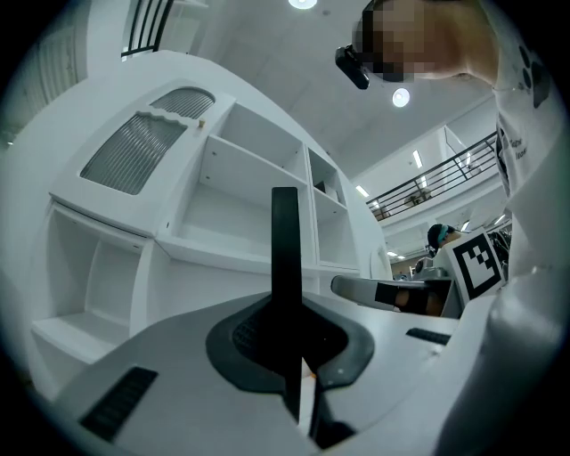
Q1. What is the true 3D distance from the spot at pixel (x=383, y=148) to the shelf seen at (x=240, y=179) (feet)?
A1. Best guess: 16.2 ft.

Q2. Quick one: depth of the shelf seen at (x=240, y=179) (feet)?
A2. 1.6 ft, roughly.

Q3. What's the depth of the spot at pixel (x=300, y=217) in this frame (feet)?
A3. Somewhere near 1.6 ft.

Q4. Quick one: depth of the spot at pixel (x=383, y=148) (feet)?
A4. Around 10.9 ft.

Q5. If I'm looking through this camera, how far away is the spot at pixel (x=351, y=150) (feet)?
A5. It's 13.2 ft away.

Q6. Is the spot at pixel (x=224, y=258) further back in the scene than the spot at pixel (x=391, y=218)?
A6. no

